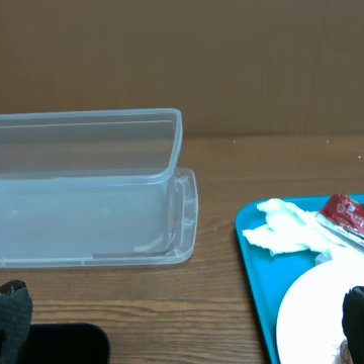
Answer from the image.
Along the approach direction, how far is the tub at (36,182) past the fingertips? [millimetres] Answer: 193 millimetres
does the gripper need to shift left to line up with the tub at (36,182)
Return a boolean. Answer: True
